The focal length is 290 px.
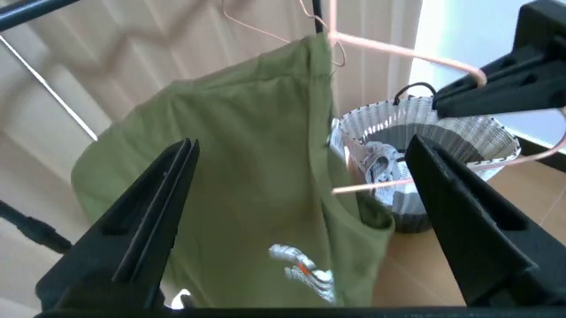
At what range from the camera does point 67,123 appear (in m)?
0.614

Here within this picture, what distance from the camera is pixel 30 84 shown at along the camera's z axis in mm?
542

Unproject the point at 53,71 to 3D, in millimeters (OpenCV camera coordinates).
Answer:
(-418, -160, 542)

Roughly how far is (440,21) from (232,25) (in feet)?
3.428

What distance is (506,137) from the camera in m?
0.931

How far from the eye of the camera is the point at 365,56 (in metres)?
1.210

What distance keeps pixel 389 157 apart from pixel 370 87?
24.09 inches

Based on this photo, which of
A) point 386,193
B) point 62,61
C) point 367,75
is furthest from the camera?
point 367,75

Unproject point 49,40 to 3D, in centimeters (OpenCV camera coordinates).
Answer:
(-42.5, -21.8, 54.3)

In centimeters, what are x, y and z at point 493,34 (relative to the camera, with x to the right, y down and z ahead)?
(89.4, -50.8, 120.1)

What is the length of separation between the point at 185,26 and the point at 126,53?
154 mm

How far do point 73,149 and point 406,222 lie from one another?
111.8 centimetres

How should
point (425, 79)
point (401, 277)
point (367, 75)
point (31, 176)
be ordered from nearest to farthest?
point (31, 176) → point (401, 277) → point (367, 75) → point (425, 79)

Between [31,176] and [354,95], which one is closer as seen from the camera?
[31,176]

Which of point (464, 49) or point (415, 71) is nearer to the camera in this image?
point (464, 49)

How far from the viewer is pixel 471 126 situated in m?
1.051

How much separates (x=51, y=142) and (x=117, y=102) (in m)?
0.162

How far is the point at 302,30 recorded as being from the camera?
93.7 centimetres

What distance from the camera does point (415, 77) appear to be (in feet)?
5.167

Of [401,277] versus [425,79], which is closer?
[401,277]

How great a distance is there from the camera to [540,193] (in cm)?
124.6

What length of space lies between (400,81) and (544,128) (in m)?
0.668

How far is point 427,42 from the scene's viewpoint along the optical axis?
4.641ft
